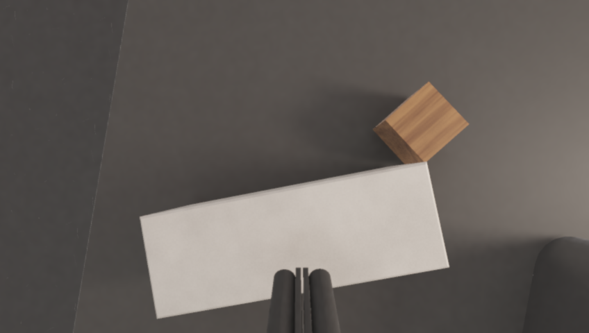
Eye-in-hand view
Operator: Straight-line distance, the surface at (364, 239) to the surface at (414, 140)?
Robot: 8.1 cm.
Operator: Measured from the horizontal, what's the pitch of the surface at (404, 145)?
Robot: 89°.
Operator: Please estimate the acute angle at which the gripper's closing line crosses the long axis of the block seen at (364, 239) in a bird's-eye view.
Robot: 10°.
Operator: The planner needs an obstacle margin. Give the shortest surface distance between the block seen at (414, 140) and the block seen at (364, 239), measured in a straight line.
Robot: 1.0 cm.
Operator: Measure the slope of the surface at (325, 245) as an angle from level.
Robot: 0°.
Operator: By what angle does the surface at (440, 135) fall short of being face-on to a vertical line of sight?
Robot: 0°.
